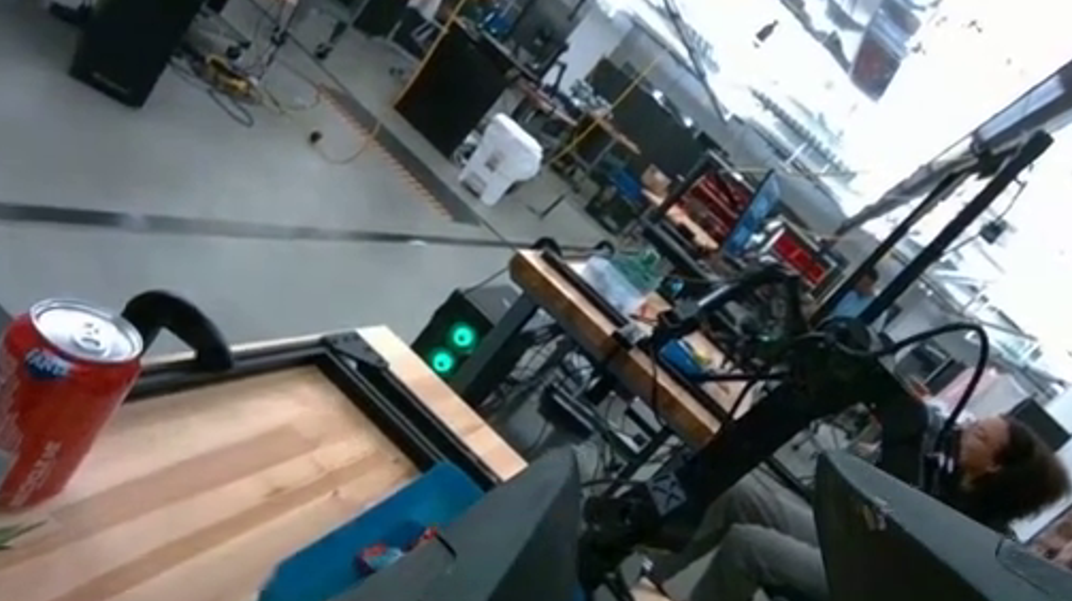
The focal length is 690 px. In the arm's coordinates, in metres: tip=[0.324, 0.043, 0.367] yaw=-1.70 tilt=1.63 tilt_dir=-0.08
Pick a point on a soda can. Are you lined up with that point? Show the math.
Soda can: at (62, 369)
Where the gripper would land if it went straight down: below the image
Error right in the image ≈ -0.216 m
Error up in the image ≈ 0.263 m
Image right, in the arm's axes = (cos(yaw), sin(yaw)) = (cos(-1.70), sin(-1.70)) = (-0.129, -0.992)
Image up, in the arm's axes = (-sin(yaw), cos(yaw)) = (0.992, -0.129)
Move = error right * image right + error up * image up = -0.216 * (-0.129, -0.992) + 0.263 * (0.992, -0.129) = (0.289, 0.180) m
New position = tip + move = (0.324, 0.043) + (0.289, 0.180) = (0.613, 0.223) m
Length of the move = sqrt(0.289^2 + 0.180^2) = 0.340 m
Lined up (within 0.02 m)? 0.340 >= 0.02, so no
